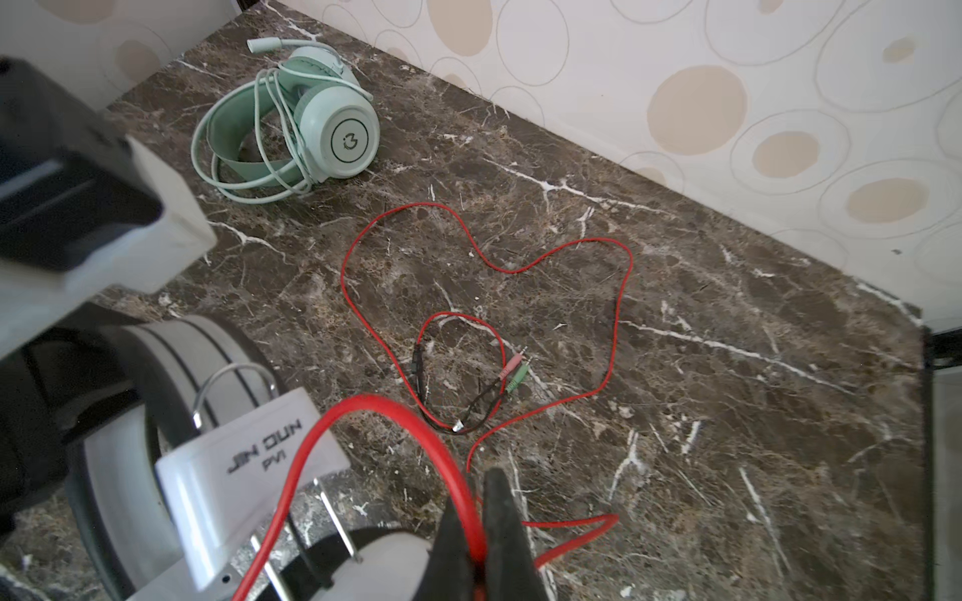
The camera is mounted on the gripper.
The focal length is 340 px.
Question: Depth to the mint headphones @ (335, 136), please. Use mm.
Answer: Around 396 millimeters.

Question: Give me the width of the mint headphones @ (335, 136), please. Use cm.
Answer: Around 19.3 centimeters.

